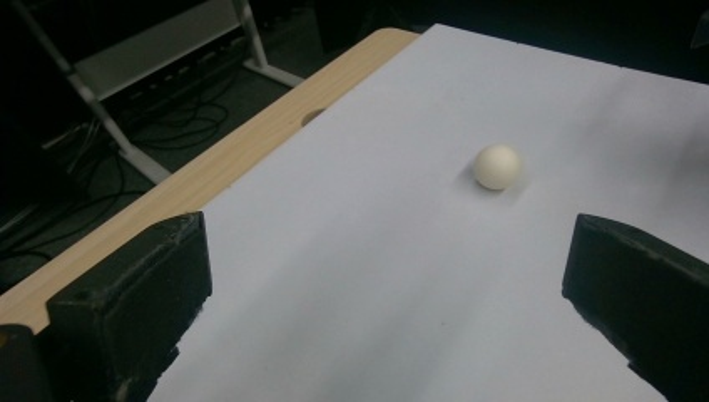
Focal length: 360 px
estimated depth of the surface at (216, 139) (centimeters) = 154
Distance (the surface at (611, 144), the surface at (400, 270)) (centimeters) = 25
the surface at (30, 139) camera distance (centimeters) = 103
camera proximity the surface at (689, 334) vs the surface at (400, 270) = surface at (689, 334)
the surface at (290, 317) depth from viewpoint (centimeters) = 28
